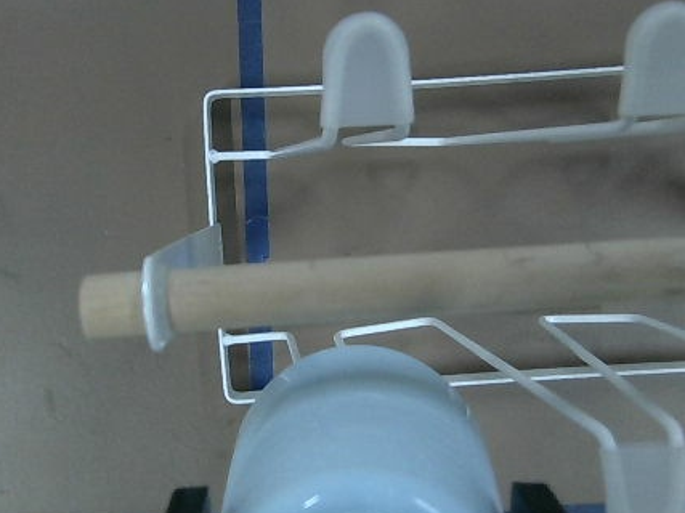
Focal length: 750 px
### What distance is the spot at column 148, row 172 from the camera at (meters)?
0.314

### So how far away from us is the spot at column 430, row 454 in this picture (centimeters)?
16.4

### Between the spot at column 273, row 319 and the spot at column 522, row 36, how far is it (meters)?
0.219

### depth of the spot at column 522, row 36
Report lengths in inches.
12.6

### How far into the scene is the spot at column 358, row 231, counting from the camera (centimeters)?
32.2

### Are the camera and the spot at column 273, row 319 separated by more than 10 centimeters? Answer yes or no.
yes

